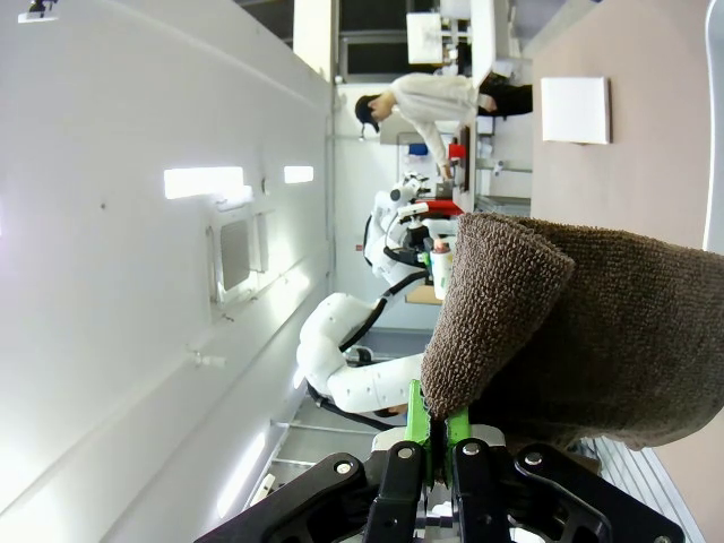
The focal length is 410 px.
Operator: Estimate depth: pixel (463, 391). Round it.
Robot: Close to 0.1 m.
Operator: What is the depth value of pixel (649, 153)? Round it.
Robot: 0.4 m, roughly.
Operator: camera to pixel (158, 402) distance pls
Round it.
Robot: It's roughly 2.3 m from the lens.
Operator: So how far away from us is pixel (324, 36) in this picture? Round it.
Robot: Approximately 5.0 m.
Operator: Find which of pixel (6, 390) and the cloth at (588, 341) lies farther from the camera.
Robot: It would be pixel (6, 390).
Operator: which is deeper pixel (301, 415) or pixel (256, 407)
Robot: pixel (301, 415)
